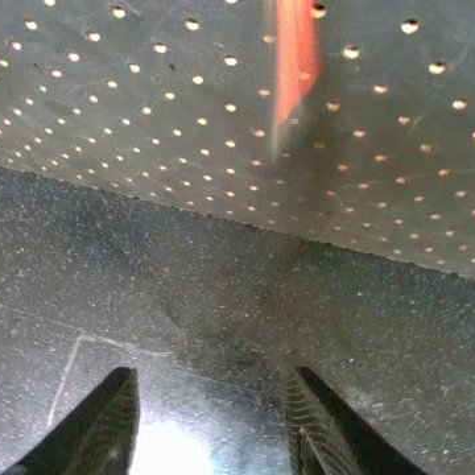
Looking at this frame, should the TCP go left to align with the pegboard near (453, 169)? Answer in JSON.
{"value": false}
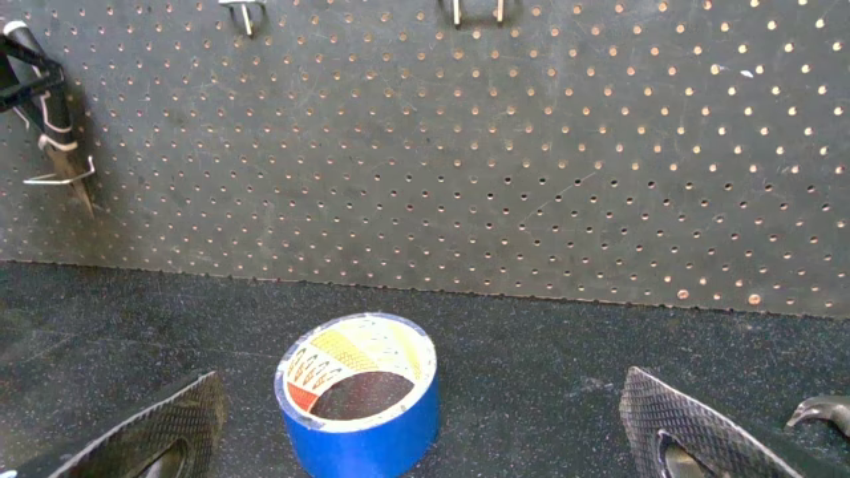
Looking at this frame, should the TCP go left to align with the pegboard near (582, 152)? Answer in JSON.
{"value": false}
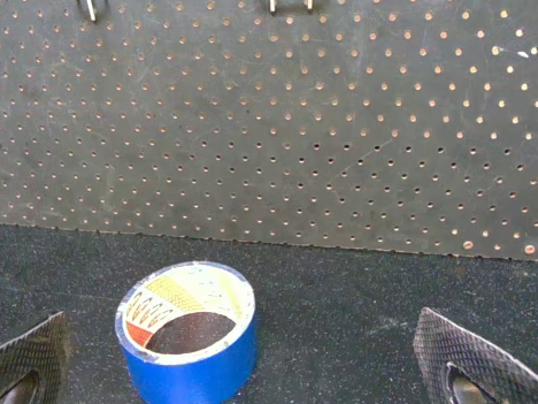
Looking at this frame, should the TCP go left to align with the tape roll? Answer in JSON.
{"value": true}
